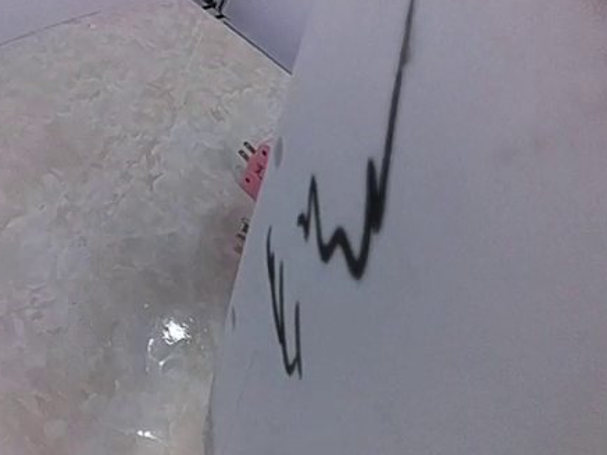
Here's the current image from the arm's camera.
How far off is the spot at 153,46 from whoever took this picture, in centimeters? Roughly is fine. Roughly 58 centimeters.
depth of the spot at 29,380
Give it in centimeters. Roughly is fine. Depth: 30 centimeters.
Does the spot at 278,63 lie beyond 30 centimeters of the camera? yes
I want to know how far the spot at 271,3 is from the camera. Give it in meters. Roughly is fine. Roughly 0.75 meters from the viewpoint.
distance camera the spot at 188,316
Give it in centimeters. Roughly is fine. The spot at 188,316 sits about 39 centimeters away.
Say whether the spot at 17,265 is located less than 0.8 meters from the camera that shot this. yes
